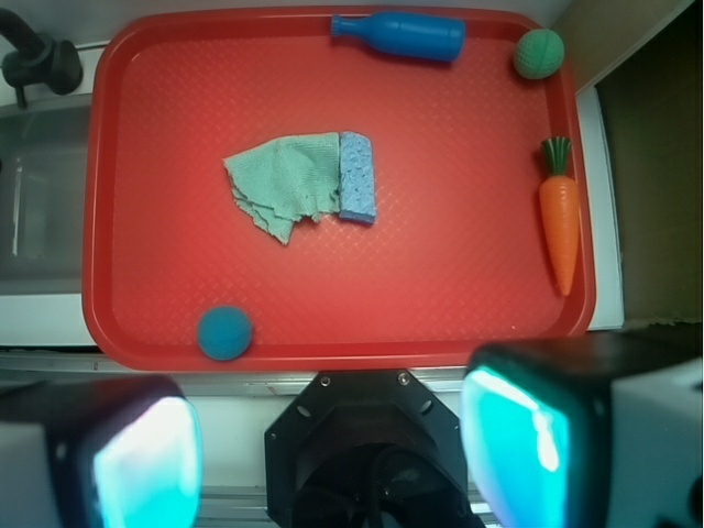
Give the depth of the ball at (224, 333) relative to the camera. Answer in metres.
Around 0.274 m.
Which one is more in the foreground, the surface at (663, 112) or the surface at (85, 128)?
The surface at (663, 112).
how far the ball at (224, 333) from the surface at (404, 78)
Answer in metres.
Around 0.267 m.
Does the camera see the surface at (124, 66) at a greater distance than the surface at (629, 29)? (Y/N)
Y.
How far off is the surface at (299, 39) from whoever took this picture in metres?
Around 0.321 m.
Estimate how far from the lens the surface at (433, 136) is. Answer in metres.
Around 0.314 m.
